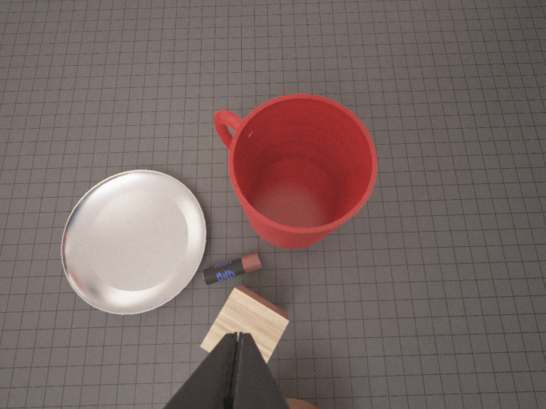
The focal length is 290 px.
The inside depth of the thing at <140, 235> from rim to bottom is 8 mm.
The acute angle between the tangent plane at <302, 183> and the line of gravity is 90°.
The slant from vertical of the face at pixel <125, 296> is 73°.
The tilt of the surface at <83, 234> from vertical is 73°.
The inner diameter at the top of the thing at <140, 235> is 128 mm.
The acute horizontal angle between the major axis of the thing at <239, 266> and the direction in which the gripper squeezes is 16°.
